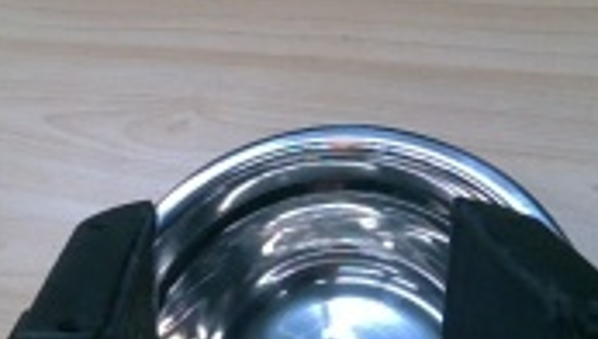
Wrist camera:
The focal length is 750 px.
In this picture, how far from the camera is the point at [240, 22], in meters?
0.327 meters

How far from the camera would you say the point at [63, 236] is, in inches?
11.3 inches

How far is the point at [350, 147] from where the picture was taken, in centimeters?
21.1 centimeters

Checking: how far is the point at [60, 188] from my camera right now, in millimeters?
298 millimeters

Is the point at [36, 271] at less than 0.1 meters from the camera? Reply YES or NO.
NO

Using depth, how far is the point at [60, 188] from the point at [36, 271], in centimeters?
3.6 centimeters

